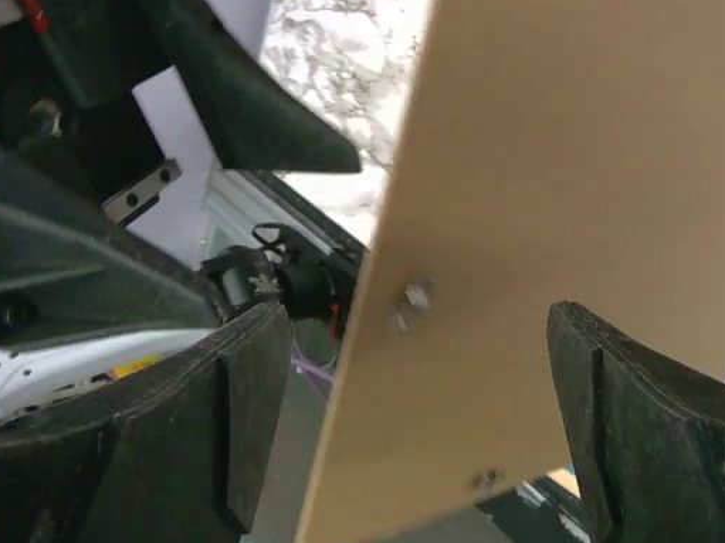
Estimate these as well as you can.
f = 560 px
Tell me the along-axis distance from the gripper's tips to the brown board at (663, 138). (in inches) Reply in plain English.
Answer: The gripper's remaining advance to be level with the brown board is 3.3 inches.
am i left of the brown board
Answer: yep
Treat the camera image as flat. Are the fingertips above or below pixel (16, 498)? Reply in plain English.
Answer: The fingertips appear above pixel (16, 498) in the camera image.
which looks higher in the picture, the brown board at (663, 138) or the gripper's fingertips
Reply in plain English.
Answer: In the picture, the brown board at (663, 138) appears higher than the gripper's fingertips.
